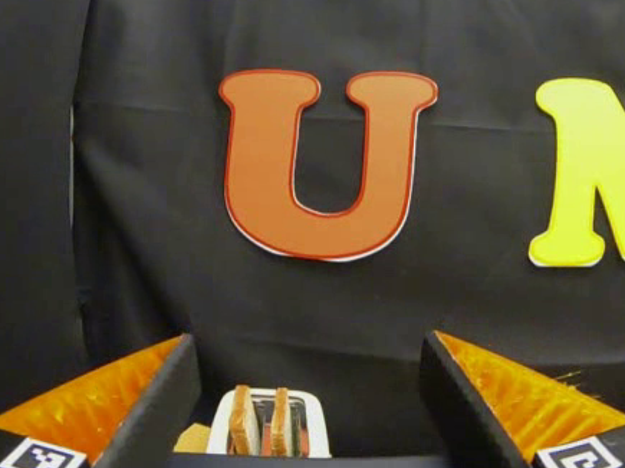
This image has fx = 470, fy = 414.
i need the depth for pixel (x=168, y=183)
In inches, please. 25.6
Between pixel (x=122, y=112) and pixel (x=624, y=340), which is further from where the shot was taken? pixel (x=122, y=112)
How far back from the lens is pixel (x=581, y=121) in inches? 19.7
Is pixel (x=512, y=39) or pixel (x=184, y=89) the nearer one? pixel (x=512, y=39)
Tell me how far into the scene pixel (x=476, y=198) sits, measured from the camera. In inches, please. 21.5
